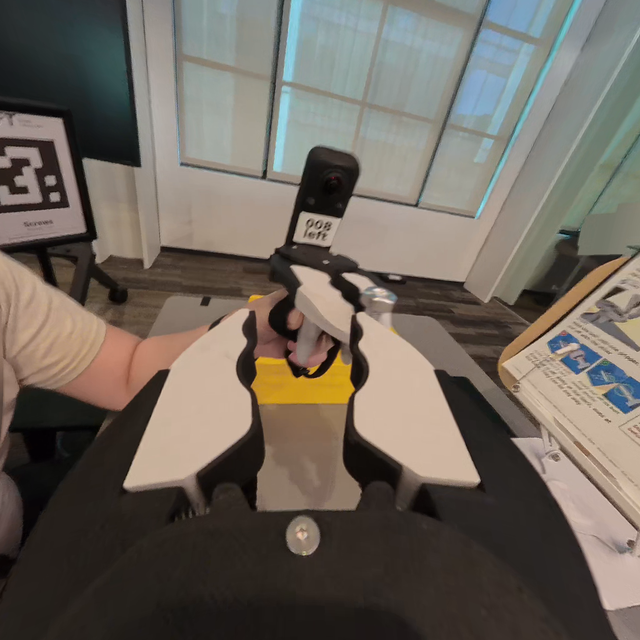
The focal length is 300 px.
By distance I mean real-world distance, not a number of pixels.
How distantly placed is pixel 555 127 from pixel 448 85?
1.04 m

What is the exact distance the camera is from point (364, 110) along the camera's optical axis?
2581 mm

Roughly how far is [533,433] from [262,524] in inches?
27.48

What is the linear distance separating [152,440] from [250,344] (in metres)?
0.04

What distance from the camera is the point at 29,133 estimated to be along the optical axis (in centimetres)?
62.8

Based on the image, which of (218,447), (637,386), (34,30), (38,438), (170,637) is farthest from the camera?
(34,30)

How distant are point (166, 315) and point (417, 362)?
68.0cm

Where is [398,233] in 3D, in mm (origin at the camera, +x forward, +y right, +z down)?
(3143, 802, -898)

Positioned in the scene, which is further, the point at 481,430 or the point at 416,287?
the point at 416,287

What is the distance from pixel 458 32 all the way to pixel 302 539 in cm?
349.3

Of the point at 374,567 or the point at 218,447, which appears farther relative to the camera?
the point at 218,447

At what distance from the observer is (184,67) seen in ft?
7.25

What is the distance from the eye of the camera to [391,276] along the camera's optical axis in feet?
10.58

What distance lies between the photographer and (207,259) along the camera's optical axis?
109.67 inches

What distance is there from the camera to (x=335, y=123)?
258.7 cm

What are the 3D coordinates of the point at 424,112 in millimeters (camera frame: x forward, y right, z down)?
(2684, 902, -1810)

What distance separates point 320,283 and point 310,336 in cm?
3.7

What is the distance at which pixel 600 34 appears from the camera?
2491 mm

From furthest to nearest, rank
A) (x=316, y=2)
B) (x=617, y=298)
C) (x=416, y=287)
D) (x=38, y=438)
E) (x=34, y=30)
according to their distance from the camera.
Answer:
(x=416, y=287) > (x=316, y=2) > (x=34, y=30) > (x=38, y=438) > (x=617, y=298)

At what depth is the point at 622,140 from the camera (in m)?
3.15

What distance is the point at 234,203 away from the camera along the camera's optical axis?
266.6 cm

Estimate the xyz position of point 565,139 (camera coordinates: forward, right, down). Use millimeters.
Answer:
(2671, 2085, -1530)
